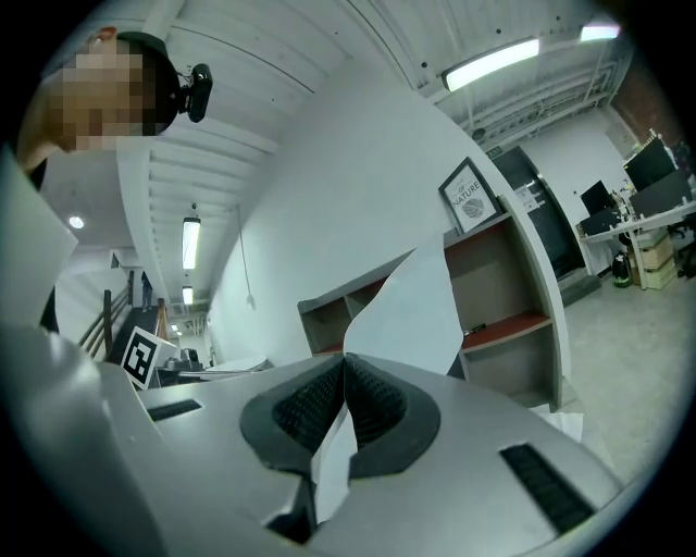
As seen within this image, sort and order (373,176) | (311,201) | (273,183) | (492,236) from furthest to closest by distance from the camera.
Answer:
1. (273,183)
2. (311,201)
3. (373,176)
4. (492,236)

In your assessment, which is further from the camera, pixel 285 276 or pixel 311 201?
pixel 285 276

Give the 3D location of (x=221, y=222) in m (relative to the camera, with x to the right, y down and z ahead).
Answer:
(-1.811, -0.742, 1.942)

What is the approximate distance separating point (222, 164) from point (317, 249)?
1.537 meters

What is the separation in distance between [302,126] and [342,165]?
68.5cm

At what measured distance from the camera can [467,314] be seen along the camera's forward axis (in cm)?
45.7

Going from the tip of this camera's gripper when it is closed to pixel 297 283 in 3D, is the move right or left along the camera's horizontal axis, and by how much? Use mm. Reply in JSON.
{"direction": "left", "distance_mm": 311}

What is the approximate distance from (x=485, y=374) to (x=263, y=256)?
5.111 feet

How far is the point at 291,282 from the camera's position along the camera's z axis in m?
1.040

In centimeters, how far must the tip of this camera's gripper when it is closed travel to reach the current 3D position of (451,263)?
52.2

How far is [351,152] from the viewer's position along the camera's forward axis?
2.350 ft

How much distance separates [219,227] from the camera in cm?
200.7

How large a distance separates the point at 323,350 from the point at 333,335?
0.101 m

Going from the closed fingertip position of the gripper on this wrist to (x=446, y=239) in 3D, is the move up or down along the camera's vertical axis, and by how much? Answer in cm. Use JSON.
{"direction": "up", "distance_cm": 16.7}

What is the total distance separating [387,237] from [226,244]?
2.489m

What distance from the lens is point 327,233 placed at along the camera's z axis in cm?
82.3

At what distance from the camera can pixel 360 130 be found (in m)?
0.678

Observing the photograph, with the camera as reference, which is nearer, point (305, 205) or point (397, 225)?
point (397, 225)

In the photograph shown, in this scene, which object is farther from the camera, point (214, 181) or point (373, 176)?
point (214, 181)

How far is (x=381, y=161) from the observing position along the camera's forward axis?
62.4 cm

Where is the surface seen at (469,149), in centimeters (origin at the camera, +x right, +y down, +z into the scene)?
(42.2, -43.7, 41.1)

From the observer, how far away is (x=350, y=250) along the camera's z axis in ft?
2.421

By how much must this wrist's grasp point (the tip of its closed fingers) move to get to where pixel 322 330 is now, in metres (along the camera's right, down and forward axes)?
(-0.128, 0.239, 0.721)

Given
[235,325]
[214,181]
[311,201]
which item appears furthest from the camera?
[235,325]

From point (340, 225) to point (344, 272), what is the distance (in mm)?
226

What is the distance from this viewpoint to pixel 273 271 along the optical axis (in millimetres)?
1193

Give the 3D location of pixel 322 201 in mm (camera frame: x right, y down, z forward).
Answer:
(-141, -397, 847)
